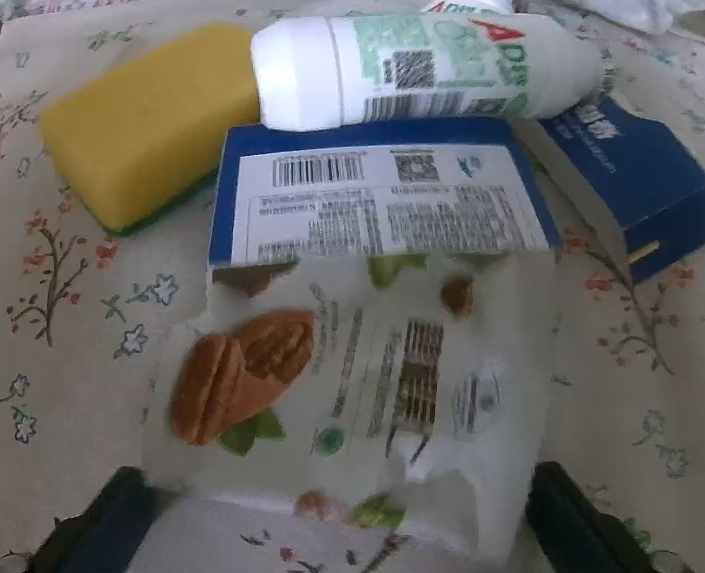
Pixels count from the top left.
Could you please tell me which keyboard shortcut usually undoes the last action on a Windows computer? Ctrl+Z.
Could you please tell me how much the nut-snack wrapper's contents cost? Sorry, the photo can't show that.
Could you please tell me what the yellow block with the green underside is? A sponge.
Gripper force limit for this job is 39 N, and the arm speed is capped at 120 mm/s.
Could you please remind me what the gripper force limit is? 39 N.
what depth is the white nut-snack wrapper @ (339,375) at
A rough figure will do. 88 mm
Compute the depth of the yellow sponge @ (149,124) in camera coordinates. A rough figure will do. 103 mm
How far does the white bottle @ (425,75) sit from the blue box @ (400,197)? A rough figure will do. 32 mm
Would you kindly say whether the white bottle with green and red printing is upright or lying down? It is lying down on its side.
